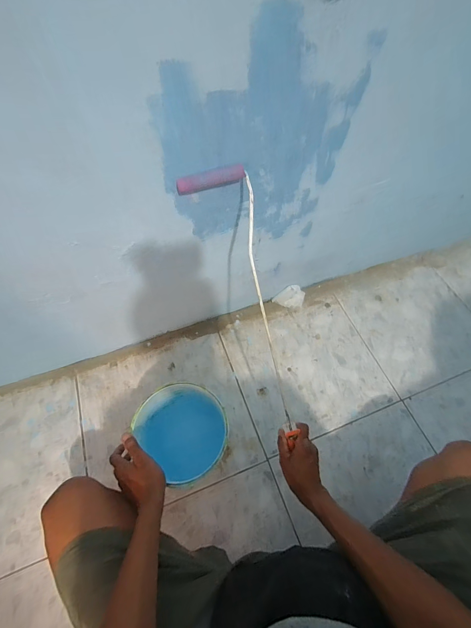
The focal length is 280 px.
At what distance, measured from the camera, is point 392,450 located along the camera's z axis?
0.688 m

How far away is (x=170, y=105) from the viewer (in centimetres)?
33.4

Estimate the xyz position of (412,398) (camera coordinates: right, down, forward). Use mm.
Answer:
(480, 230, 750)

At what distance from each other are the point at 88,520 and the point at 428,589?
18.51 inches

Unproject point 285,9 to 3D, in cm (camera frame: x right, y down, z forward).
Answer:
(5.5, -32.9, 29.9)

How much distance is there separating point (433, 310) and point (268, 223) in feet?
2.194

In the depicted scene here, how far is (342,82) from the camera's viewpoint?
386 mm

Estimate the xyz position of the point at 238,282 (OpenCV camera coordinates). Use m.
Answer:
(0.008, -0.081, 0.717)

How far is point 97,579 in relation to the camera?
0.392 meters

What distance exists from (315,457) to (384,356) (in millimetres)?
446

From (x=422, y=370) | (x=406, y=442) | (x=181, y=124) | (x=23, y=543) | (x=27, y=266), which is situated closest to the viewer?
(x=181, y=124)

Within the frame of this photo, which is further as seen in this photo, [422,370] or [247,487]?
[422,370]

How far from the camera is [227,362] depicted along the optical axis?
0.778 metres

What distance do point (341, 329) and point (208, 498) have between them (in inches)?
22.64

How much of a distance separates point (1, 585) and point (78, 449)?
251 mm

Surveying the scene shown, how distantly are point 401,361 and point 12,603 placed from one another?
103.3cm

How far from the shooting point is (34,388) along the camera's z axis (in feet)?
2.338

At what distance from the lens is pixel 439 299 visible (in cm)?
90.9

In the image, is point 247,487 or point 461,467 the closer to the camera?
point 461,467

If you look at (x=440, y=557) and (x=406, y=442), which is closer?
(x=440, y=557)

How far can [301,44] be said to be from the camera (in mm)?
332

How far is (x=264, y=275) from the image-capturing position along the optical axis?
73.6 centimetres

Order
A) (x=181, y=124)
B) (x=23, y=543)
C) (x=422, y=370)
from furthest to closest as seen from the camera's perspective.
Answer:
(x=422, y=370), (x=23, y=543), (x=181, y=124)
